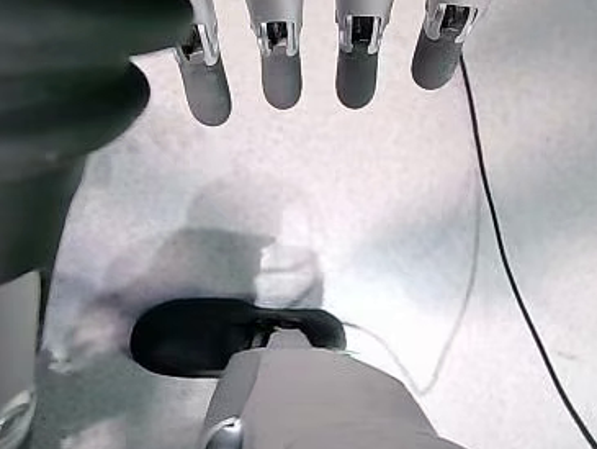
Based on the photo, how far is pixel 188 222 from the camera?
0.55 m

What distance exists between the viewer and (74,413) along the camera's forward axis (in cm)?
51.8

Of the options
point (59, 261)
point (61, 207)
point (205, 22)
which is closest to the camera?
point (61, 207)

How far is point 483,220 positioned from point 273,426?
423mm

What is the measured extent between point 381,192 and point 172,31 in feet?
1.70

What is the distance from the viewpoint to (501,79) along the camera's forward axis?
0.59 metres

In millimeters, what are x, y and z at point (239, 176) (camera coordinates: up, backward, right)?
(53, -557, -63)

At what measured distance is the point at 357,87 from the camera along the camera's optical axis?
0.592ft

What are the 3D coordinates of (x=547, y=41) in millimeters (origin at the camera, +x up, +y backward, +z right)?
(215, -604, 292)

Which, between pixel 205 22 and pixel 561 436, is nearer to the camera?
pixel 205 22

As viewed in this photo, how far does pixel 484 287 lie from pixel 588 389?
162 mm

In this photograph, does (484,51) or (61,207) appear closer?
(61,207)

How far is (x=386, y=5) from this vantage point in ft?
0.47

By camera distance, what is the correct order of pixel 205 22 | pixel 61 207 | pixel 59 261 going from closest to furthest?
pixel 61 207 → pixel 205 22 → pixel 59 261

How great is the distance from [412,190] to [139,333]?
1.046 ft

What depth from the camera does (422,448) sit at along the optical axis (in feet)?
0.63

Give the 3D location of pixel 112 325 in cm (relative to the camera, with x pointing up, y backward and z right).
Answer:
(-10.1, -53.1, -18.9)

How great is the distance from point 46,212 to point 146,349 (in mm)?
448

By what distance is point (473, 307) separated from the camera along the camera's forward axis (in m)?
0.57

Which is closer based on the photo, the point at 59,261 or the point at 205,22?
the point at 205,22

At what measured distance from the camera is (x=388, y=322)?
55.7 cm

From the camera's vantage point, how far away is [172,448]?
20.77 inches

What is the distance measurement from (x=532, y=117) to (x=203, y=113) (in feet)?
1.71
